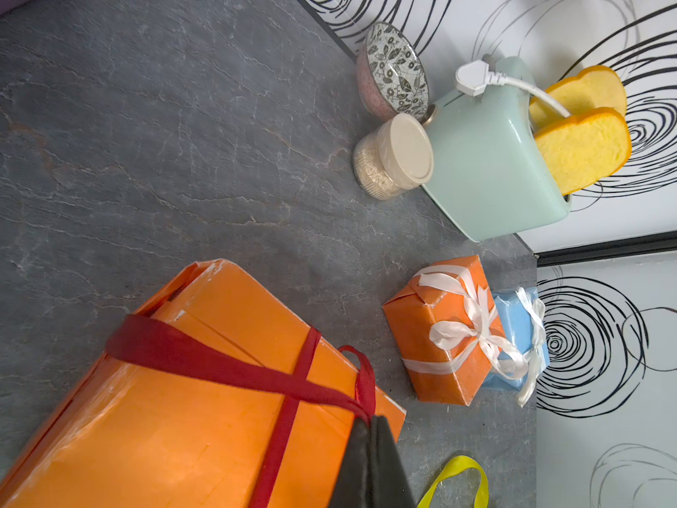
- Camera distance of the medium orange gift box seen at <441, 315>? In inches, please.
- 12.9 in
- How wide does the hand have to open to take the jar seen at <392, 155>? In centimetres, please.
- 10.0 cm
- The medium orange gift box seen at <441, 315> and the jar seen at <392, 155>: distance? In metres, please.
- 0.176 m
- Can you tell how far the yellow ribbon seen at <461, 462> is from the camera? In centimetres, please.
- 42.9 cm
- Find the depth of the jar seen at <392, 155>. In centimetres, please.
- 31.9 cm
